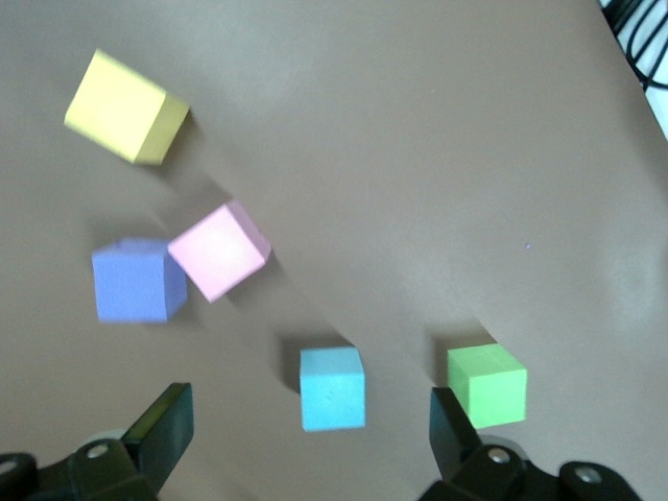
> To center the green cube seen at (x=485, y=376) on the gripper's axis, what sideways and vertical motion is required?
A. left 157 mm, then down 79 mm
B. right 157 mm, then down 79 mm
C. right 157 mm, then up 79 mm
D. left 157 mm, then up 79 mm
B
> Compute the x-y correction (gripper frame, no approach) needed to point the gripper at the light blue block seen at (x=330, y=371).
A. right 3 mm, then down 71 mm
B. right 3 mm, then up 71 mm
A
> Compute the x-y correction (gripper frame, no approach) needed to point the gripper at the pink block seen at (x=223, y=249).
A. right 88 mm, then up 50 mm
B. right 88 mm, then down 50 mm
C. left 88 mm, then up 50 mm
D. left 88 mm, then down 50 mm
C
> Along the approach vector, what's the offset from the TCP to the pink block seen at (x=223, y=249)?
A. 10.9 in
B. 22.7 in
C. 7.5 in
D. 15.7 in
C
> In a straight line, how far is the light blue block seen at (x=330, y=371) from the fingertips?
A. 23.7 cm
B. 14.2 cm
A
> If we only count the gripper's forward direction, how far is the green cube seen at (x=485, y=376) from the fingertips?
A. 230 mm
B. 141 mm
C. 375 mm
A
